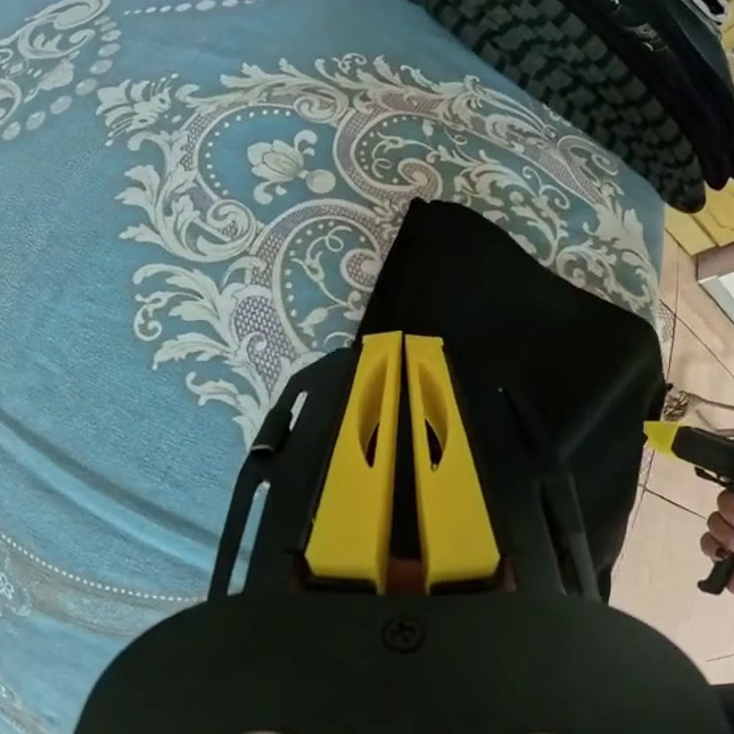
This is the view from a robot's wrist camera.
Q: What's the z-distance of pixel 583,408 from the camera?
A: Maybe 254 mm.
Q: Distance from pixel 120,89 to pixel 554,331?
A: About 405 mm.
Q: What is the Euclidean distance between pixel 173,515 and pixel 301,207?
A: It comes to 212 mm.
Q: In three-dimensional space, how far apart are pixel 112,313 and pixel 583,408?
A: 335 mm or so.
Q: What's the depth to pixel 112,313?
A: Estimated at 204 mm.
